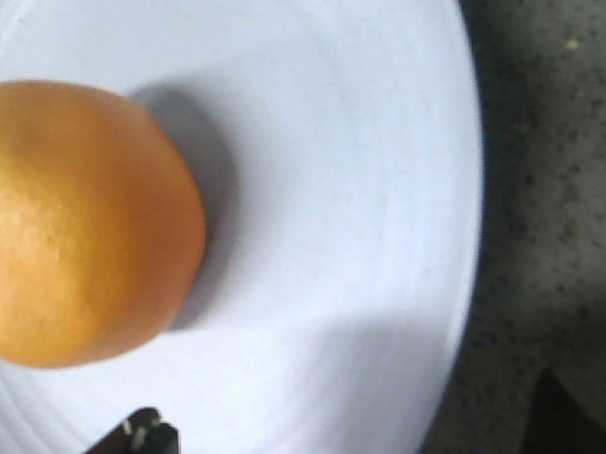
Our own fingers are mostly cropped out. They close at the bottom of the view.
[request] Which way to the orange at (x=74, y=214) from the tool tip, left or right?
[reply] left
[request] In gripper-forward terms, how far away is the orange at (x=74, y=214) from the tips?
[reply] 3.4 centimeters
